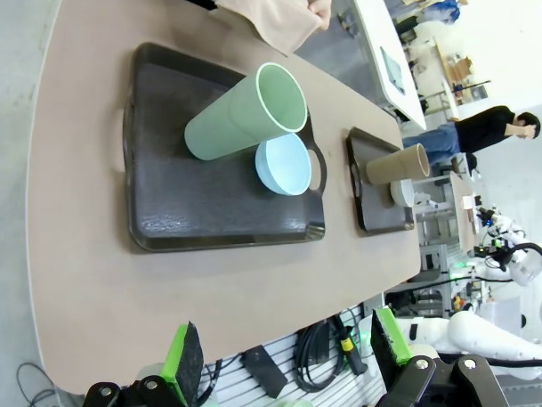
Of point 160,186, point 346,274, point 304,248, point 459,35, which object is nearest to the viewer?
point 160,186

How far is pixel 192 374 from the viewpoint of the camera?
4.31 inches

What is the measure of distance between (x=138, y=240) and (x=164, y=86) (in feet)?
0.730

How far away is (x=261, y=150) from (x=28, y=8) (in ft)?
4.454

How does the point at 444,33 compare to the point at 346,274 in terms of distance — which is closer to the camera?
the point at 346,274

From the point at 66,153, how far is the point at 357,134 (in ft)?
2.310

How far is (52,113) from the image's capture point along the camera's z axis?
30.4cm

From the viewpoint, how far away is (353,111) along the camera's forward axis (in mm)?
875

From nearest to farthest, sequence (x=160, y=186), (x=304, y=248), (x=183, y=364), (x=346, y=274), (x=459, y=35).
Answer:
(x=183, y=364) → (x=160, y=186) → (x=304, y=248) → (x=346, y=274) → (x=459, y=35)

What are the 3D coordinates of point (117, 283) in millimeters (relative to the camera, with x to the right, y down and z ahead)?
(-177, 93, 339)

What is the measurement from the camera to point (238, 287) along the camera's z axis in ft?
1.551

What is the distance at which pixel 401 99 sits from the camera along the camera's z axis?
1336 mm

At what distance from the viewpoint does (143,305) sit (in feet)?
1.174

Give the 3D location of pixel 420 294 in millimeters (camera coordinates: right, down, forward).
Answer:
(1436, 867, 2797)

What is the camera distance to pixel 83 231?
31.9 cm

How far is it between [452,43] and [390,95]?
3.301 m

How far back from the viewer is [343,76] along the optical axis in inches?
118.72

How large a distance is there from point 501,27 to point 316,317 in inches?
170.36

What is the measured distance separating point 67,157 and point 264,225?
1.046 feet

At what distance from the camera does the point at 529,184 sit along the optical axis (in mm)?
3481

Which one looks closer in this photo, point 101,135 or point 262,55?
point 101,135

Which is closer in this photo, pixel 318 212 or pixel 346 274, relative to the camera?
pixel 318 212

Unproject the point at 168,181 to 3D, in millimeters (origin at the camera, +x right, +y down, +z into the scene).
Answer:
(-134, -29, 409)
